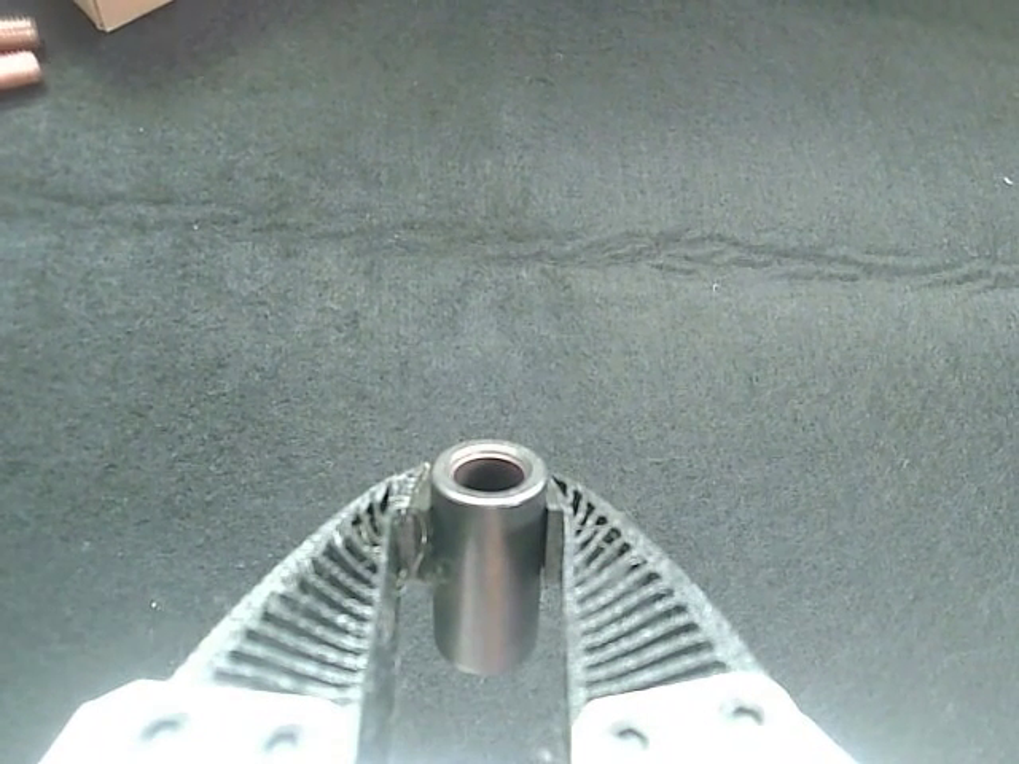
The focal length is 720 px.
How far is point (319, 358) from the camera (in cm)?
22.6
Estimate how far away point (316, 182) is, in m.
0.243
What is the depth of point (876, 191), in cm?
32.0
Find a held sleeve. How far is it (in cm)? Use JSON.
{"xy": [486, 589], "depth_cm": 12.3}
